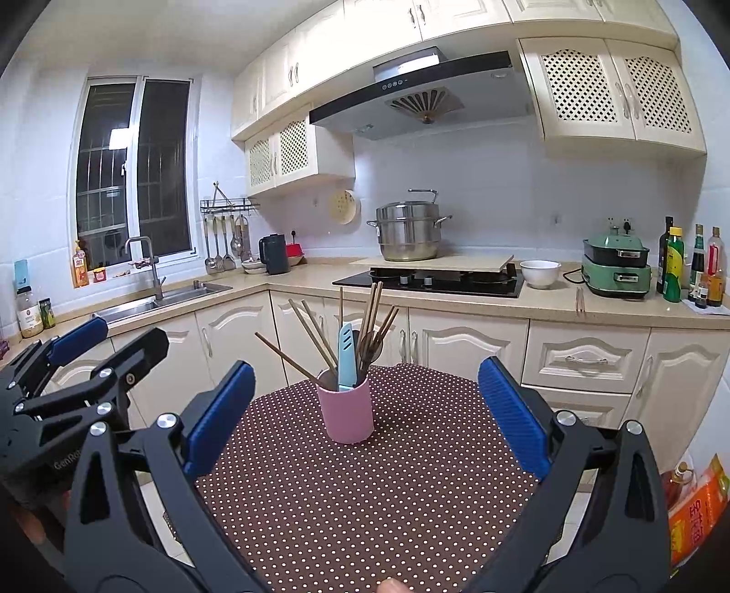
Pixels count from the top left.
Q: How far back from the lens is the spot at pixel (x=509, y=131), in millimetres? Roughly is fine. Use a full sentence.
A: The camera depth at the spot at pixel (x=509, y=131) is 1049 mm.
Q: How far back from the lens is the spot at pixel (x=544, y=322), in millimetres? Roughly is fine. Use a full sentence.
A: The camera depth at the spot at pixel (x=544, y=322) is 665 mm.
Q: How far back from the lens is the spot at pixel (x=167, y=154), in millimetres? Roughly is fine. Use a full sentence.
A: The camera depth at the spot at pixel (x=167, y=154) is 1381 mm.
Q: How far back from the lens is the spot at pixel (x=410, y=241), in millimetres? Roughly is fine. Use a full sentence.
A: The camera depth at the spot at pixel (x=410, y=241) is 1121 mm.
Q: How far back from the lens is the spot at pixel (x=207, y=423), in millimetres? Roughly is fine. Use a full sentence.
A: The camera depth at the spot at pixel (x=207, y=423) is 70 mm.
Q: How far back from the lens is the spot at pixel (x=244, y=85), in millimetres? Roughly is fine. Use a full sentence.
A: The camera depth at the spot at pixel (x=244, y=85) is 1465 mm.
